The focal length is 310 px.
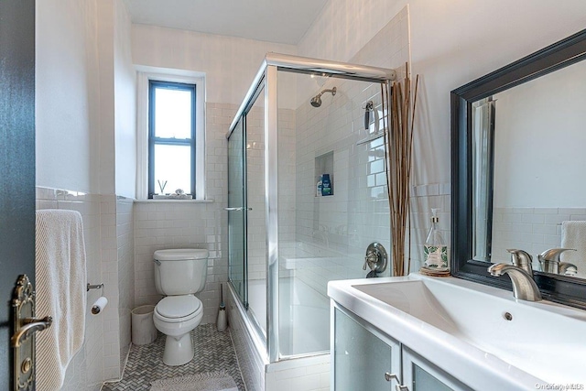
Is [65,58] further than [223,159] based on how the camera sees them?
No

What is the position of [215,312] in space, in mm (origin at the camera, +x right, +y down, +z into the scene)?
(-753, 1141, 2982)

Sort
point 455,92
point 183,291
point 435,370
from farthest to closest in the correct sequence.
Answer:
1. point 183,291
2. point 455,92
3. point 435,370

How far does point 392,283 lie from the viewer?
115cm

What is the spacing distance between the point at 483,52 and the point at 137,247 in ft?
9.33

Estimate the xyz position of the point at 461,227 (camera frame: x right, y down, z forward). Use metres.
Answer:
(0.66, 0.12, 1.19)

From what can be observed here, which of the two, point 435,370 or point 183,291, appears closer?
point 435,370

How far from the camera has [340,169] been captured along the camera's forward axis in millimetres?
2047

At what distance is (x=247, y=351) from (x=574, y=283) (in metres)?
1.63

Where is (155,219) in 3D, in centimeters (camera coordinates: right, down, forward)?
(-126, 22, 281)

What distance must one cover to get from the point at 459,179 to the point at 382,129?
60 cm

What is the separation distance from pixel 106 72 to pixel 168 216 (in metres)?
1.30

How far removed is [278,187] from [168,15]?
80.3 inches

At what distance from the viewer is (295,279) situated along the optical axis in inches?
73.7

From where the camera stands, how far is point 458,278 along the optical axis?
1164 millimetres

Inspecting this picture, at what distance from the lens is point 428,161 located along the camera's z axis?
1.40 metres

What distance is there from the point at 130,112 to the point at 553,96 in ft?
9.20

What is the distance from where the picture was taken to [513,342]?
2.76 feet

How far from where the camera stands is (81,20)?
1.71 meters

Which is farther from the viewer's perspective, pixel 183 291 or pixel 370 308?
pixel 183 291

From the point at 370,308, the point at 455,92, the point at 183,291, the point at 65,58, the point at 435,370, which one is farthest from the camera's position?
the point at 183,291

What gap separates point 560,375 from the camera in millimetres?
716

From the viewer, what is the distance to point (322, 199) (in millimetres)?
2080
